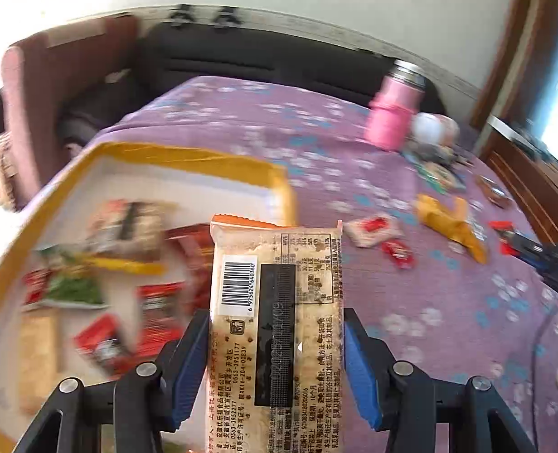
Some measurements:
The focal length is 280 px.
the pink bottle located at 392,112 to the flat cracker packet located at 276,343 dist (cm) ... 49
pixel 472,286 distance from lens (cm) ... 29
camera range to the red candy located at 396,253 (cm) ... 29
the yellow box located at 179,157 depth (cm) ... 29
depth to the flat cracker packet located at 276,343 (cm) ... 10
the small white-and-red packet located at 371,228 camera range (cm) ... 31
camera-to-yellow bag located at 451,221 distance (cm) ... 34
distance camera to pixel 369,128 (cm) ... 51
